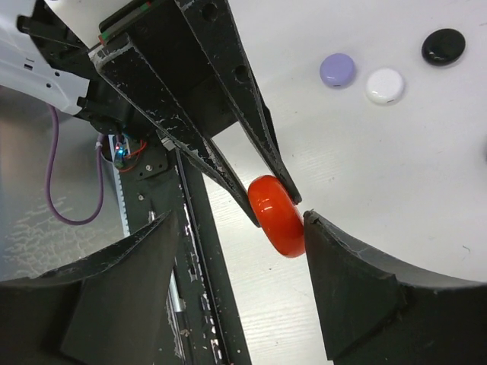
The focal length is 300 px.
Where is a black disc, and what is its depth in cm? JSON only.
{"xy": [444, 46], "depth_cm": 38.6}
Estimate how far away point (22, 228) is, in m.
0.595
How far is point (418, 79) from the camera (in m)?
0.405
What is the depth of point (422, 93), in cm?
40.0
